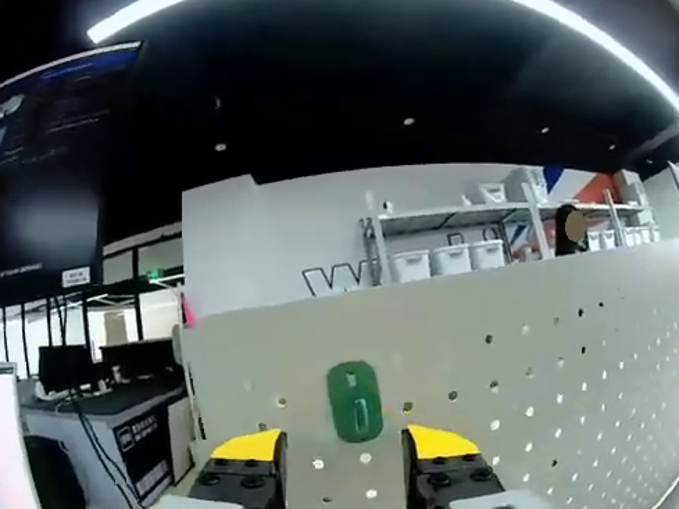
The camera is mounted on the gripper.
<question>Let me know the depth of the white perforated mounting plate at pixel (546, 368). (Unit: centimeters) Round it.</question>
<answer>It's 13 centimeters away.</answer>
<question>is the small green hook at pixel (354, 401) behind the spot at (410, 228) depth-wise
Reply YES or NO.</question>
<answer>NO</answer>
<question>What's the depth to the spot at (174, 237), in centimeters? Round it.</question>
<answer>About 330 centimeters.</answer>
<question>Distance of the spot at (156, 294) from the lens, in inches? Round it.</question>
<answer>It's roughly 124 inches from the lens.</answer>
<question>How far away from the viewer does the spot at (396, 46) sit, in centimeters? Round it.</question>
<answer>Maybe 167 centimeters.</answer>
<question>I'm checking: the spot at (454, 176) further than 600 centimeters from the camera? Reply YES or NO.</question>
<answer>NO</answer>
